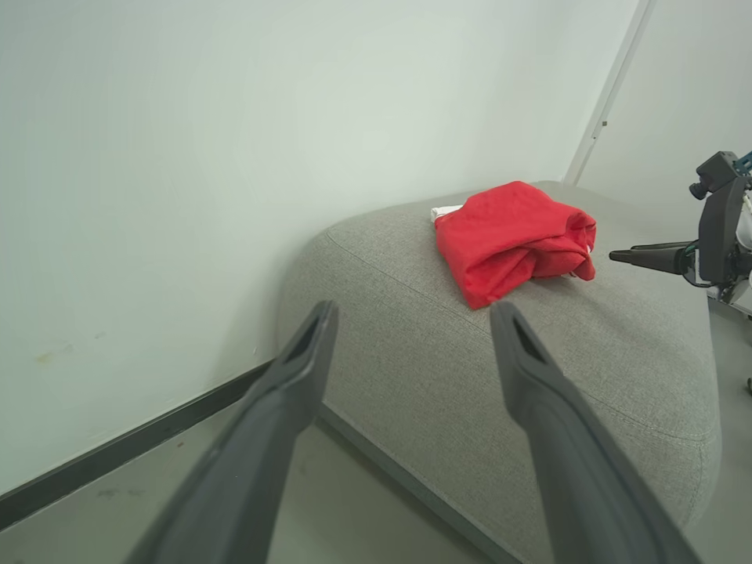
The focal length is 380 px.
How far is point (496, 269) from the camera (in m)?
0.427
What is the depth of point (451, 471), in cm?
44.6
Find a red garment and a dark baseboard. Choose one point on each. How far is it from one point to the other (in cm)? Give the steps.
Red garment: pixel (515, 237), depth ≈ 42.2 cm
Dark baseboard: pixel (14, 506), depth ≈ 39.3 cm
Offset in the image plane ≈ 63.0 cm
Depth offset = 42.2 - 39.3 = 2.9 cm
Total distance = √(offset in the image plane² + depth offset²) = √(63.0² + 2.9²) = 63.1 cm
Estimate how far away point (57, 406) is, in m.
0.394
